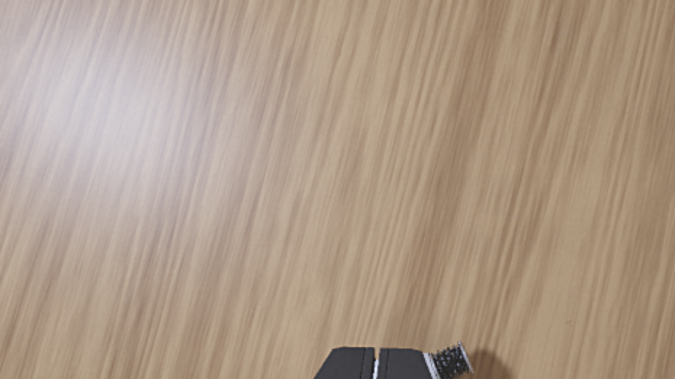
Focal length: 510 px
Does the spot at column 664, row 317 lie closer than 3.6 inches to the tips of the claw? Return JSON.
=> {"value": false}
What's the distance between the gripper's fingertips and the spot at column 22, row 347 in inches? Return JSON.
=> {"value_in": 10.4}
